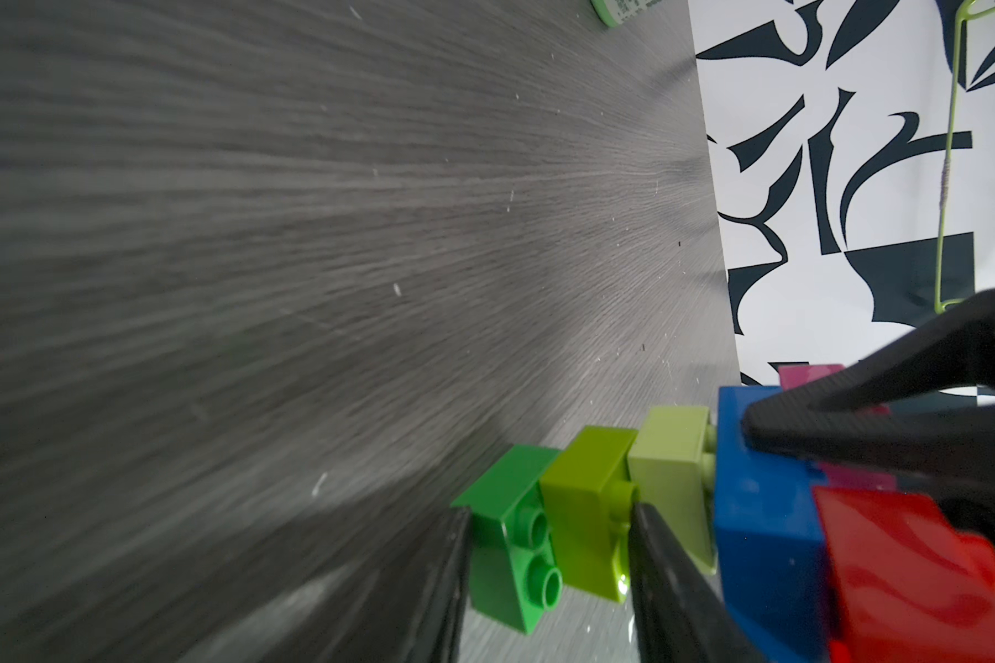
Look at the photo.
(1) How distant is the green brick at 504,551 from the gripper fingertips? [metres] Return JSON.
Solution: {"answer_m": 0.017}
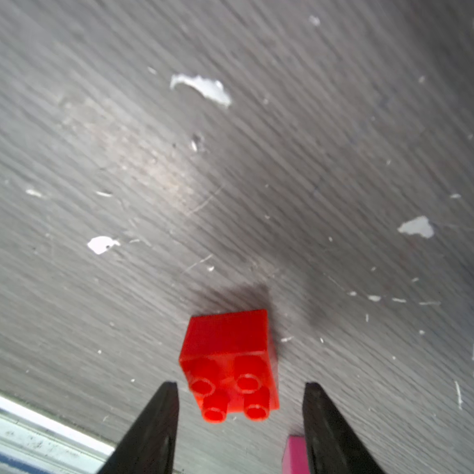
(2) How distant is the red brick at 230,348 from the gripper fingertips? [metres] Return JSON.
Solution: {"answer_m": 0.017}
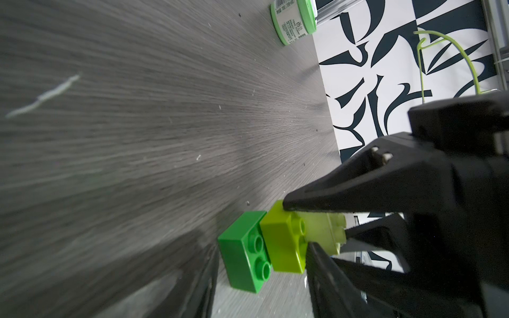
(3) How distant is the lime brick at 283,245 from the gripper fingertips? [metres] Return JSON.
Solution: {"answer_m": 0.015}
